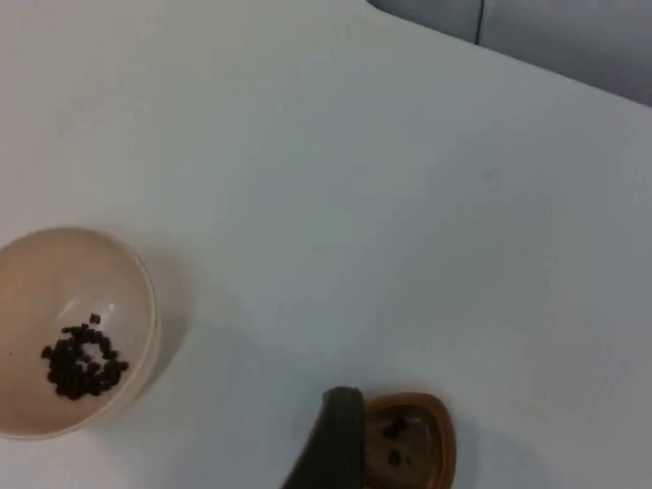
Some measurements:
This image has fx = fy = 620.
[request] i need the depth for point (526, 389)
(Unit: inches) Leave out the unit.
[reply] 16.8
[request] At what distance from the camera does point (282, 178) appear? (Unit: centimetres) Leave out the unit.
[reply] 50.9
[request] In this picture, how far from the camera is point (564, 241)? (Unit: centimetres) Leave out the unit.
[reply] 46.2
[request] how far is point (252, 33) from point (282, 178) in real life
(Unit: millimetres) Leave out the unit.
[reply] 155
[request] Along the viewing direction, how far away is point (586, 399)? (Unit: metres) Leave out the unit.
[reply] 0.420
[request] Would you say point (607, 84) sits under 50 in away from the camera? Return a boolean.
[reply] true
